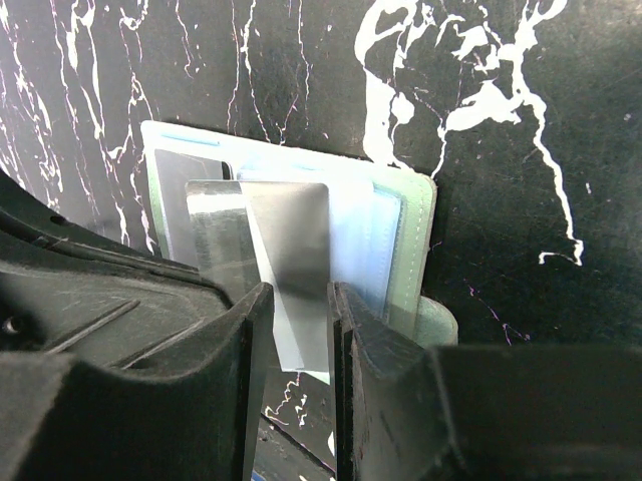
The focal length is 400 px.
A straight line from the surface at column 419, row 237 to the surface at column 568, row 82 would be 5.4 centimeters long.
A straight line from the surface at column 483, row 301 to the surface at column 462, row 379 would be 9.8 centimeters long.
A straight line from the surface at column 366, row 16 to the surface at column 598, row 180 would be 7.7 centimeters long.
Along the camera's viewing axis, the surface at column 419, row 237 is 12.1 centimeters out.
The surface at column 366, row 16 sits 11.5 centimeters from the camera.
Out of the surface at column 393, row 55 and the surface at column 598, row 180, the one further from the camera is the surface at column 393, row 55.
